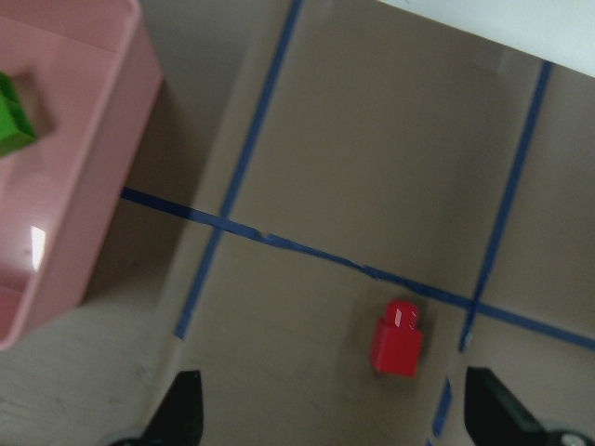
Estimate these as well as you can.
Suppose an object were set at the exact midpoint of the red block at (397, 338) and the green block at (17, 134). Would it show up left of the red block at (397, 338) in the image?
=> yes
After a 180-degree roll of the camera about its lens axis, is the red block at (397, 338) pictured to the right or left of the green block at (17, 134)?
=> left
